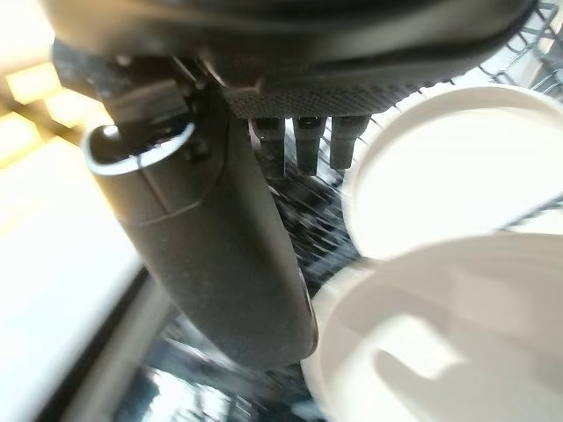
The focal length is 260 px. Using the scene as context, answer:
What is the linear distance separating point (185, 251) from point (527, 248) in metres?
0.205

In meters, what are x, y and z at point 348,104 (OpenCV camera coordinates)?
(0.018, -0.031, 0.070)

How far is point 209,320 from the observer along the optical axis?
0.075 m

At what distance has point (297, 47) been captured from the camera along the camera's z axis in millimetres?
46

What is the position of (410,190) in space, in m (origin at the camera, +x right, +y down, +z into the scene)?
(0.133, -0.031, 0.275)

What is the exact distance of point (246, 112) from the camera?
0.076 meters

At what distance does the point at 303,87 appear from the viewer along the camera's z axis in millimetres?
60

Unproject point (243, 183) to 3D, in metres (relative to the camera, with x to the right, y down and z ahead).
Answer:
(-0.008, -0.008, 0.058)

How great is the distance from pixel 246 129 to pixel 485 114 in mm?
265

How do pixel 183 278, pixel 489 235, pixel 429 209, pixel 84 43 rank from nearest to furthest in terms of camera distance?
pixel 84 43 → pixel 183 278 → pixel 489 235 → pixel 429 209

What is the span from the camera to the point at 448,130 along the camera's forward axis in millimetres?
253

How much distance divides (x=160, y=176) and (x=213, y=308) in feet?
0.128

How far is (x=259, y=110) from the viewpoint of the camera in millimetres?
75

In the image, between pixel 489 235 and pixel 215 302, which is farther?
pixel 489 235

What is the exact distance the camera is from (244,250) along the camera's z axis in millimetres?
63

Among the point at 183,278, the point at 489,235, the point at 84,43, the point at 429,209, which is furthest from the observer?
the point at 429,209

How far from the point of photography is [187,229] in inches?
2.22

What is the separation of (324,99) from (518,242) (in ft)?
0.562

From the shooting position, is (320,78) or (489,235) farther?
(489,235)

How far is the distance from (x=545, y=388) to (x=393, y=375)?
0.095 meters

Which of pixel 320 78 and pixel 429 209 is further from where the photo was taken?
pixel 429 209

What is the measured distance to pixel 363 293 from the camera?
20.0 cm
